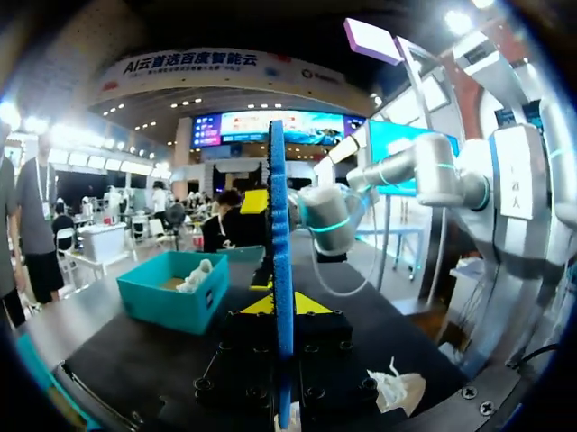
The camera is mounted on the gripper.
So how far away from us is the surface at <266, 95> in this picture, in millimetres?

The surface at <266, 95> has a depth from the camera of 4966mm.

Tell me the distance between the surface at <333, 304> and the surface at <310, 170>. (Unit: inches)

distance from the surface at <333, 304> to the surface at <310, 170> is roughly 228.3in

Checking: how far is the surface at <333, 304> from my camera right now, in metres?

The camera is separated from the surface at <333, 304> by 0.641m.

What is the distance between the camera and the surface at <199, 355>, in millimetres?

Measured from the camera, the surface at <199, 355> is 348mm away.

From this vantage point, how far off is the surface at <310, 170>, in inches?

The surface at <310, 170> lies at roughly 239.0in from the camera.

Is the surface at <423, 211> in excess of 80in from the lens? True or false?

true

